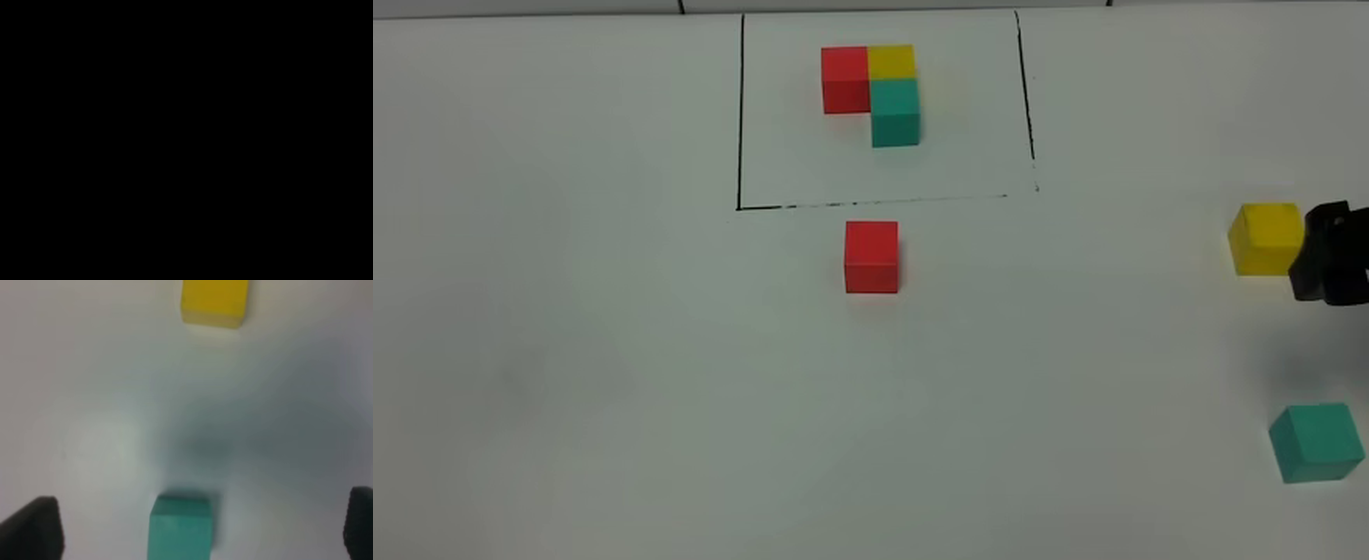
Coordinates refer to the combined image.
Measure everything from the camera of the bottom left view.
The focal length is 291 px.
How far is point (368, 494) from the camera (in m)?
0.101
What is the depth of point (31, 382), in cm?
25.8
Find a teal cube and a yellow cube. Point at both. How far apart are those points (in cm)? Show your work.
Teal cube: at (179, 528), depth ≈ 22.3 cm
Yellow cube: at (215, 302), depth ≈ 21.5 cm
Offset across the image ≈ 17.1 cm
Depth offset = 22.3 - 21.5 = 0.8 cm
Total distance = sqrt(offset across the image^2 + depth offset^2) = sqrt(17.1^2 + 0.8^2) = 17.1 cm
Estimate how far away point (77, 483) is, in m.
0.259
